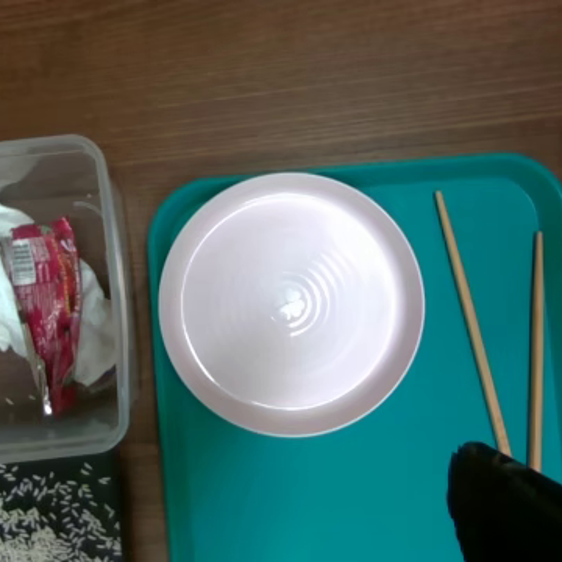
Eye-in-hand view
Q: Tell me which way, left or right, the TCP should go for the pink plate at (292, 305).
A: right
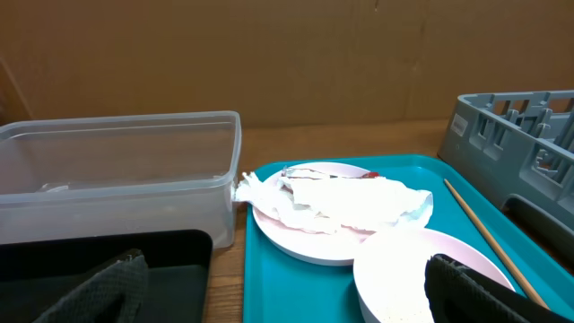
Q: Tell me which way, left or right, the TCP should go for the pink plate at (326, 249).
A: right
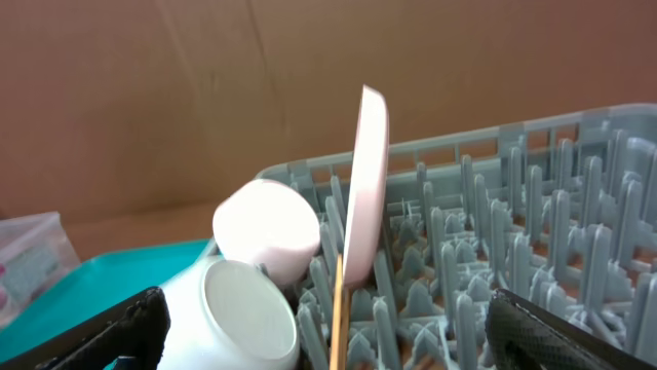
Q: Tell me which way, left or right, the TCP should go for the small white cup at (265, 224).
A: left
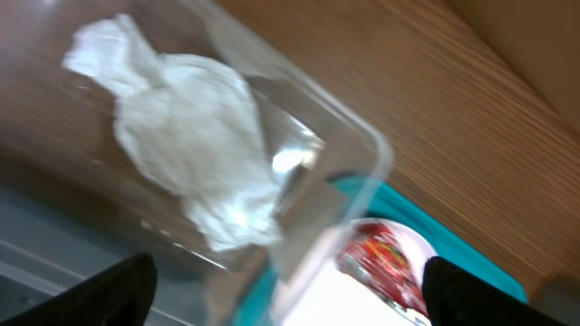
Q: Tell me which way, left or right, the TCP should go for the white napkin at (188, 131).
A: left
